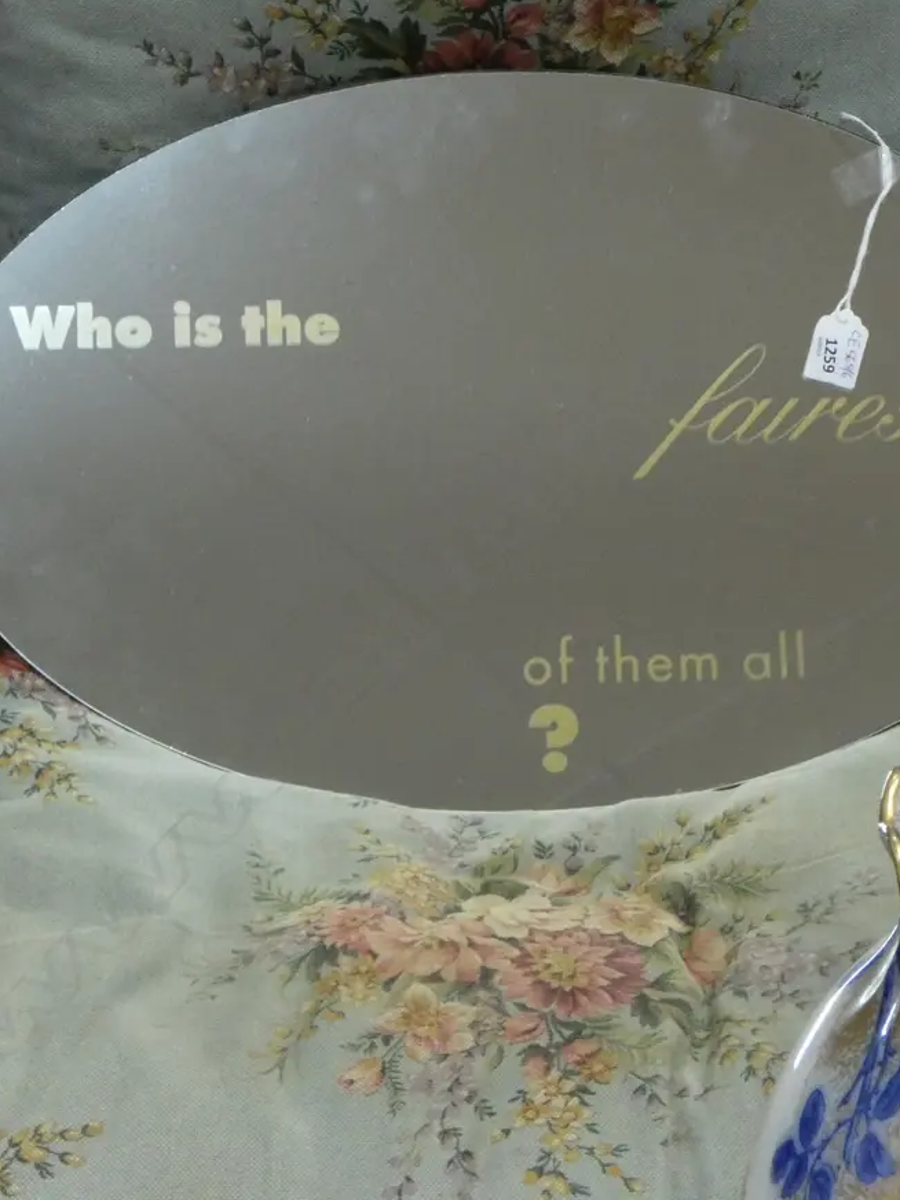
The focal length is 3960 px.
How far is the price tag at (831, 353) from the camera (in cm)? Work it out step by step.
Edge pixels: (847, 308), (827, 385)
Real span ≈ 3.8 cm
Span in pixels = √((847 − 827)² + (385 − 308)²) = 80 px
Depth = focal length × real span / span in pixels = 3960 × 3.8 / 80 = 188.1 cm
